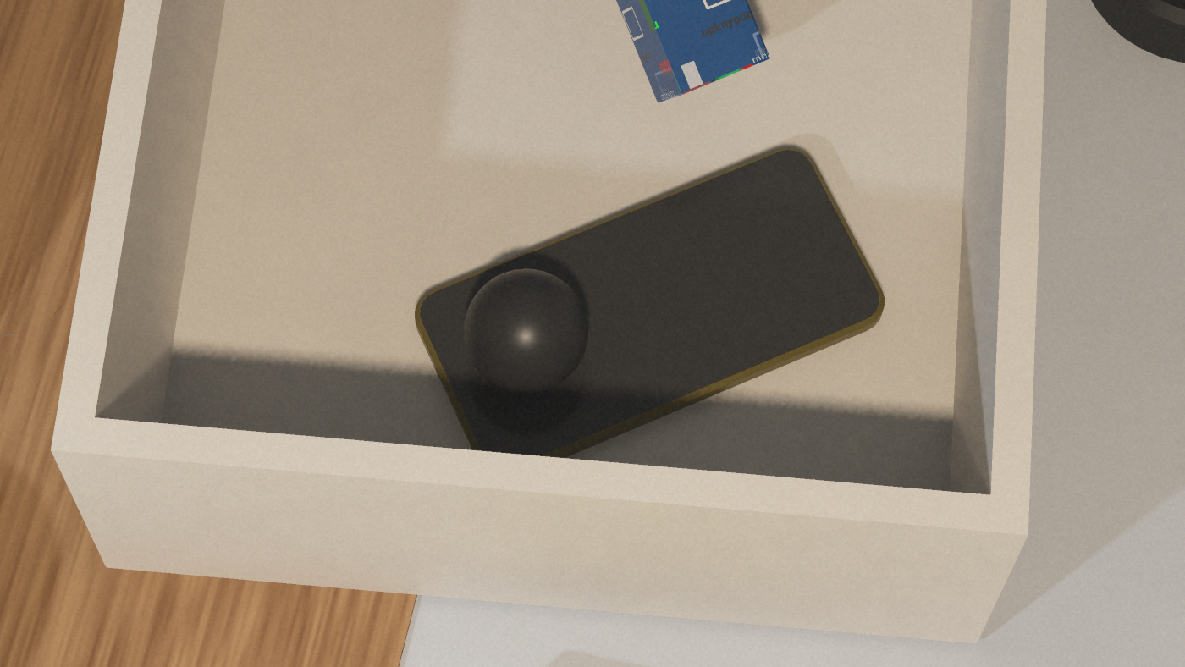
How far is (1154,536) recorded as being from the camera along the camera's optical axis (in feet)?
3.384

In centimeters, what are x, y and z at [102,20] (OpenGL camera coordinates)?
(-18.2, 11.6, -109.9)

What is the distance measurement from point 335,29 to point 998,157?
267mm

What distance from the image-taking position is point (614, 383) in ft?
3.397

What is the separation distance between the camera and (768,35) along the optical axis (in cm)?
109.6

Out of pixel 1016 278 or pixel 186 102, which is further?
pixel 186 102

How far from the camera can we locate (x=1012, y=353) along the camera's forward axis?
92.4cm

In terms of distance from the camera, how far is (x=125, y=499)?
0.948 metres

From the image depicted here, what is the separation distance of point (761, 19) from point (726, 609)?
0.232 metres

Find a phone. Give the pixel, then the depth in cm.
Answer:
[669, 305], 104.7 cm

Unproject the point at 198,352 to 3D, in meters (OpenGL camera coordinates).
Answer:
(-0.139, -0.007, -1.047)

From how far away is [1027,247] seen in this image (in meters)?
0.938

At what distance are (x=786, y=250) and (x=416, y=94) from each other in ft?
0.488

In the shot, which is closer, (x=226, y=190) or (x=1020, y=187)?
(x=1020, y=187)

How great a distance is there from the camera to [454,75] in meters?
1.089

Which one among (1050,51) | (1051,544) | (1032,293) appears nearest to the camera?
(1032,293)

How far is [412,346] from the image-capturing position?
104.9cm

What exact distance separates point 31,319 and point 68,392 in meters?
0.145
